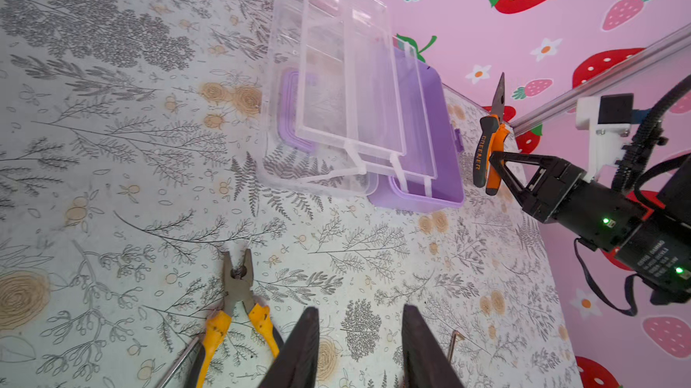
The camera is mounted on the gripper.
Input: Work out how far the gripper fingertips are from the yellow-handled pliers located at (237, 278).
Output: Roughly 22.6cm
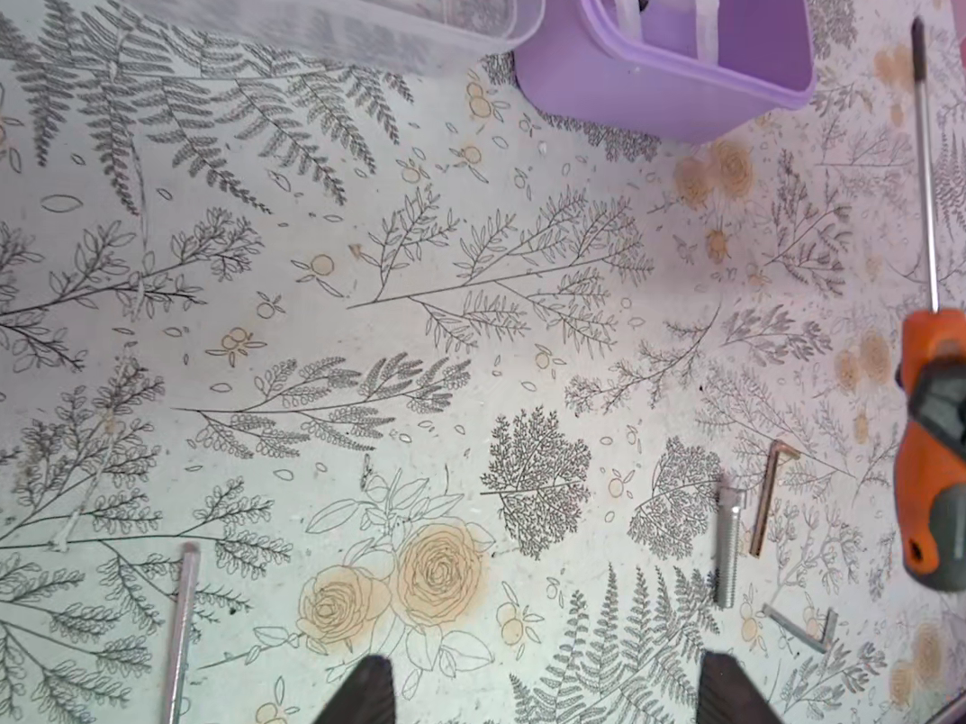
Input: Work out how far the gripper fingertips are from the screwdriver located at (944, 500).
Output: Roughly 14.4cm
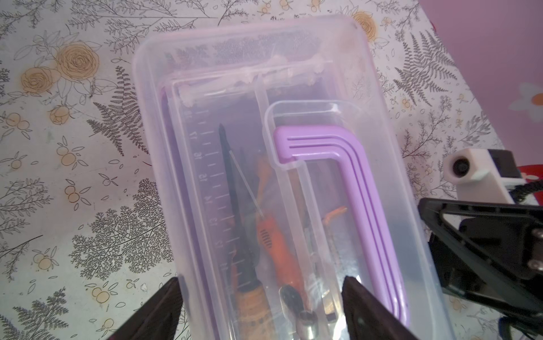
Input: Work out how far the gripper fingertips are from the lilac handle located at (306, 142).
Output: Roughly 7.6cm
